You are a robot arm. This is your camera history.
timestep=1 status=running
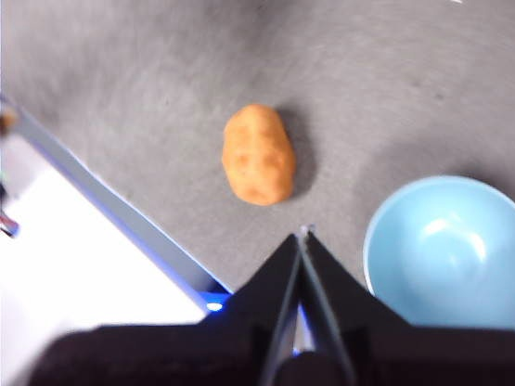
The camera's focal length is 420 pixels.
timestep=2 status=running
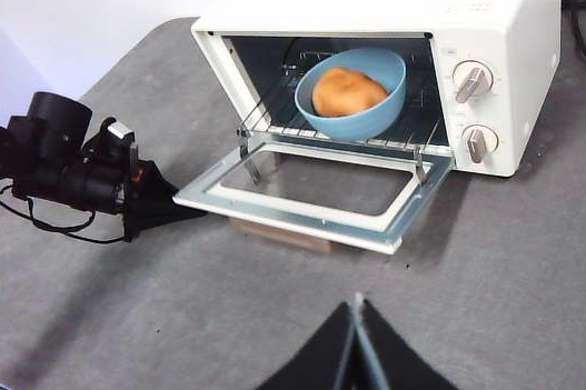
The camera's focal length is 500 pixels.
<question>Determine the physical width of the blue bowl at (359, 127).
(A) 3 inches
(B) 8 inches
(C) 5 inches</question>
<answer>C</answer>
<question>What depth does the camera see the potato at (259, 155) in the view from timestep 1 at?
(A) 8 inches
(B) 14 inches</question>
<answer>B</answer>
